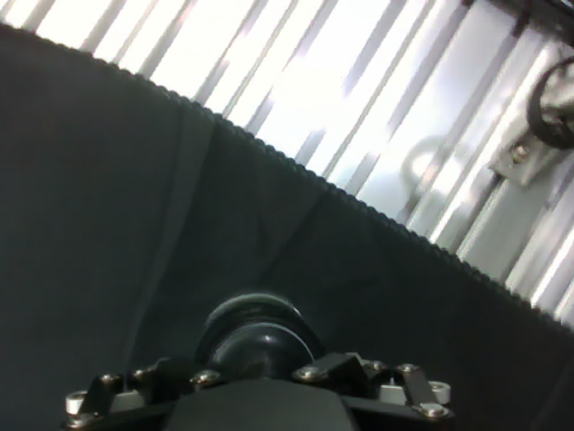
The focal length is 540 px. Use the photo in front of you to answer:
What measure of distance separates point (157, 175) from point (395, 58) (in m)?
0.18

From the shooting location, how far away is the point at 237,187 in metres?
0.36

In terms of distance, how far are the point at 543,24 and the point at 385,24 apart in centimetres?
10.8

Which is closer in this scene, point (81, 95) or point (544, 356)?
point (81, 95)

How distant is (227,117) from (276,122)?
0.03 meters

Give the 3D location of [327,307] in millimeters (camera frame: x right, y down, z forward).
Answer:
(27, 61, 362)

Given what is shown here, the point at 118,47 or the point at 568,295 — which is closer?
the point at 118,47

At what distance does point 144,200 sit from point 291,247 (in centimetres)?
10.2

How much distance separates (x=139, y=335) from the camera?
1.151 feet

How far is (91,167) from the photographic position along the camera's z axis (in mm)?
348

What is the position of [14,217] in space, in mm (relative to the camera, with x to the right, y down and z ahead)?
(-175, 1, 344)

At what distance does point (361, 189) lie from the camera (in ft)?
1.20

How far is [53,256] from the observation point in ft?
1.14

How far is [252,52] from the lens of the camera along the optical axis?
0.36m

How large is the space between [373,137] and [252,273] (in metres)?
0.12

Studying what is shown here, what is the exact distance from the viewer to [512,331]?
37.4cm

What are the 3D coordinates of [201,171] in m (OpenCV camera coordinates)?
(-0.057, -0.029, 0.355)

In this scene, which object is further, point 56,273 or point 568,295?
point 568,295

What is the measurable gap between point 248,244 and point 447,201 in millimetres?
139

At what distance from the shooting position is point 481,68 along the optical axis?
1.234 ft

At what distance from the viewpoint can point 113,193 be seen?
350mm
